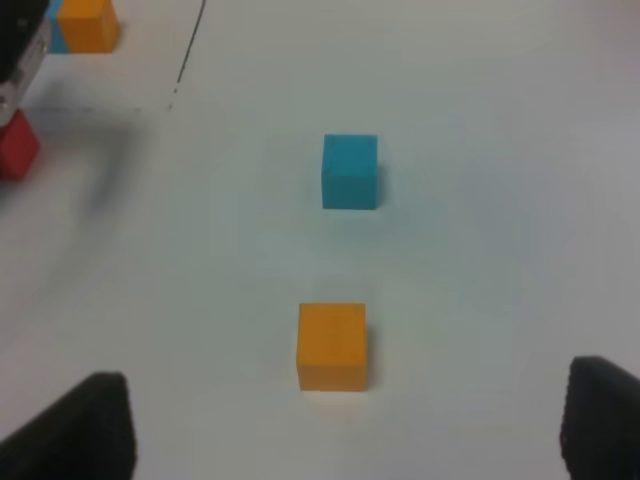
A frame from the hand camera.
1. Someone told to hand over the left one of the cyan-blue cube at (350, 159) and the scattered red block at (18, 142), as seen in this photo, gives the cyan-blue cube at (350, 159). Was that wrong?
Yes.
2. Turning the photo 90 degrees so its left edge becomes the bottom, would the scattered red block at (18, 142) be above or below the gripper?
Below.
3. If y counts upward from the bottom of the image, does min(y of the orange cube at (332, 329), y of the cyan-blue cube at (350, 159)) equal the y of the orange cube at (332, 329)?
Yes.
